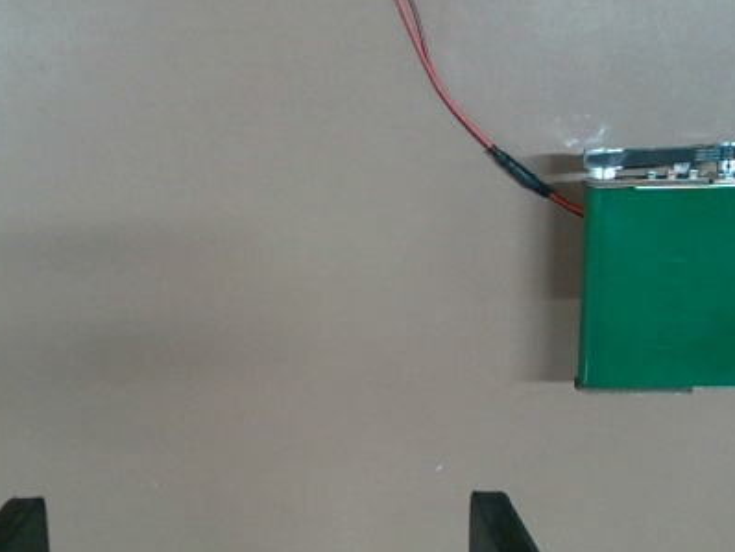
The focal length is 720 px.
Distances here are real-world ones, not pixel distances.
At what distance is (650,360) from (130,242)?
1.355 ft

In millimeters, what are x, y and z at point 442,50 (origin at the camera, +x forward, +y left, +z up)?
(550, -57, 174)

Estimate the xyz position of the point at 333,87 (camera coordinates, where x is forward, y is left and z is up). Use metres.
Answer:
(0.554, 0.027, 0.148)

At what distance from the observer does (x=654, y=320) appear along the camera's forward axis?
0.534m

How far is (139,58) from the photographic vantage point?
54.3 cm

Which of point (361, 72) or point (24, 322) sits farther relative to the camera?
point (24, 322)

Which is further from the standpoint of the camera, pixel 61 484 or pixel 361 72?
pixel 61 484

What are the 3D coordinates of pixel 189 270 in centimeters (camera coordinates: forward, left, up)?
(58.6, 14.9, 0.5)

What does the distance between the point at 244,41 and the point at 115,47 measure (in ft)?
0.337

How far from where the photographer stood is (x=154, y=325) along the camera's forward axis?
1.959ft

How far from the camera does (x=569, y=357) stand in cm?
61.3

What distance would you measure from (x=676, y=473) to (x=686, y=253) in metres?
0.222

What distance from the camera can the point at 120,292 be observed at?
0.590m

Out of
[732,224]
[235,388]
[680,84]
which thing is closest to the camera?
[732,224]

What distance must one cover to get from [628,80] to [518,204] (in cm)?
12.5

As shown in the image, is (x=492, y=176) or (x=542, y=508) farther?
(x=542, y=508)

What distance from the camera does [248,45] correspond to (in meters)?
0.544

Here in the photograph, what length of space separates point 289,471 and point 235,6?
0.393 metres

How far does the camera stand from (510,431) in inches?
24.73

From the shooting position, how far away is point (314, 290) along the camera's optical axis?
594 mm

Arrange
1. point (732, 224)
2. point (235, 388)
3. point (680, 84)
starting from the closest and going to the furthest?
point (732, 224), point (680, 84), point (235, 388)

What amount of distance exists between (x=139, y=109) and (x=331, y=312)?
0.745 feet

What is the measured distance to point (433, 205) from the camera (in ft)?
1.900
